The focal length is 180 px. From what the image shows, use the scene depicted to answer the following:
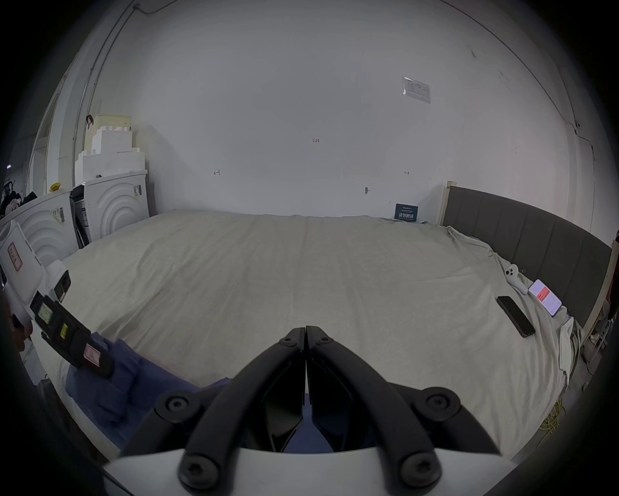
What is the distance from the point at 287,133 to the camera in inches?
37.65

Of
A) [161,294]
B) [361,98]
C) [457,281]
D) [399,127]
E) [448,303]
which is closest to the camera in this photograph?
[161,294]

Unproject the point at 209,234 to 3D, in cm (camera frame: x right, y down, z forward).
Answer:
(-39.2, -5.4, 65.0)

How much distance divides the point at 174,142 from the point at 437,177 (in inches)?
73.89

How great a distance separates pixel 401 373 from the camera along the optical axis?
0.208 meters

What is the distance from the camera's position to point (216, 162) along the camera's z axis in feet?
3.328

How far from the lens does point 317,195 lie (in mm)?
1099

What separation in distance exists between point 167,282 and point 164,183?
3.875ft

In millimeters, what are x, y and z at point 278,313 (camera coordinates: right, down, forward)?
(-56, 116, 316)

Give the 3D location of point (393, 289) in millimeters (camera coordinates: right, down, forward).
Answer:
(197, 95, 396)

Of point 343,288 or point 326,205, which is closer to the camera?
point 343,288

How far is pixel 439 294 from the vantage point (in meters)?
0.371

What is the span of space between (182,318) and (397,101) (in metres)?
1.456

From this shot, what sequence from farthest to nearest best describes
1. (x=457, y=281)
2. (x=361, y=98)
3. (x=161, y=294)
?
(x=361, y=98), (x=457, y=281), (x=161, y=294)

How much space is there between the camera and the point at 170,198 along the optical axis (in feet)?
3.583

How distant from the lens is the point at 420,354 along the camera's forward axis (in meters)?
0.234

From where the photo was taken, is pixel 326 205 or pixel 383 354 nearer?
pixel 383 354

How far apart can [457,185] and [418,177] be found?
0.375 meters

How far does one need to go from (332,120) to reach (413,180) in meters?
0.648

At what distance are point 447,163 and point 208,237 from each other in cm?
151.3

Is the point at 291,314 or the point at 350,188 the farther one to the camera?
the point at 350,188

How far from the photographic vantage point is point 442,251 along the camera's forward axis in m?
0.600

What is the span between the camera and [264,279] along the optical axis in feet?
1.339
